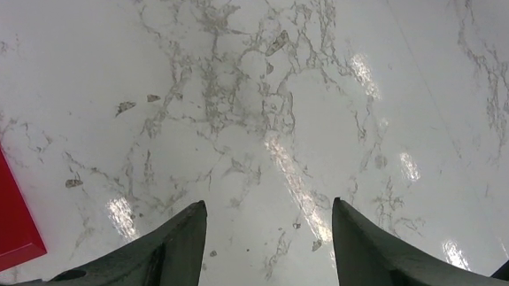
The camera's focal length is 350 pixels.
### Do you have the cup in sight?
No.

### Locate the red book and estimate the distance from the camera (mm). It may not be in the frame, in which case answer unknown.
(5, 210), 219 millimetres

